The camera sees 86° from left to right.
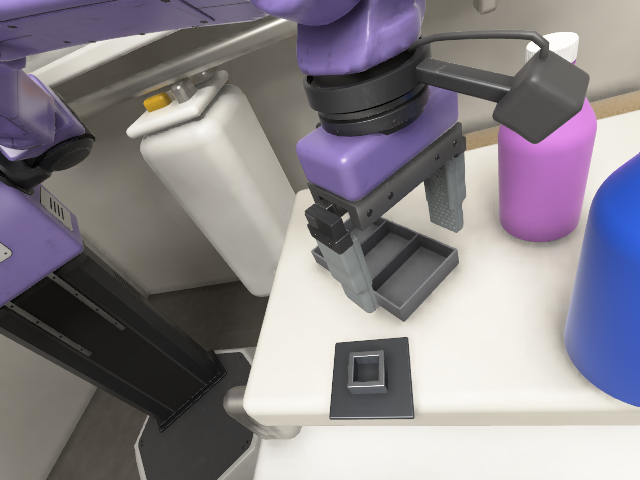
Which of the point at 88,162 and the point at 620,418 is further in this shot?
the point at 88,162

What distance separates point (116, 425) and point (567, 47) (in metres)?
1.806

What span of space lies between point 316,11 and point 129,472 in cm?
162.1

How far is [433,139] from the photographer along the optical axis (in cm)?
20.8

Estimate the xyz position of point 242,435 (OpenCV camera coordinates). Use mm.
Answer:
(-213, 538, 948)

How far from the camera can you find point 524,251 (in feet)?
1.261

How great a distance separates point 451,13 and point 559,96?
96.0cm

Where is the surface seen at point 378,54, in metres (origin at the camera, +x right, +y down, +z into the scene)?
(0.026, -0.084, 0.155)

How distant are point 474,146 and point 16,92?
102.1cm

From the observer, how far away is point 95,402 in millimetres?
1558

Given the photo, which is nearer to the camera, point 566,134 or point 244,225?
point 566,134

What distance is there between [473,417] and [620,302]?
0.556ft

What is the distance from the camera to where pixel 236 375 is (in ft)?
3.585

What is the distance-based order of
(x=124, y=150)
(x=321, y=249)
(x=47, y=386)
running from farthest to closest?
(x=47, y=386) > (x=124, y=150) > (x=321, y=249)

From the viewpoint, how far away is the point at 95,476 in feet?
4.259

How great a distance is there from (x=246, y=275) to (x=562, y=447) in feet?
2.650

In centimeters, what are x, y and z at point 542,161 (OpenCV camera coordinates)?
(20.3, -7.2, 31.4)

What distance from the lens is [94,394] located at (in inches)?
62.77

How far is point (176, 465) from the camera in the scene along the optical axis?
0.954 meters

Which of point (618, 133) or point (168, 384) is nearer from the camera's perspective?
point (618, 133)

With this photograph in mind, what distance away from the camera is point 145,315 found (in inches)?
34.93

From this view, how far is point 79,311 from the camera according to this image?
782mm

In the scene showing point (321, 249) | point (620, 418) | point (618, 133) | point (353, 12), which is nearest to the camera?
point (353, 12)
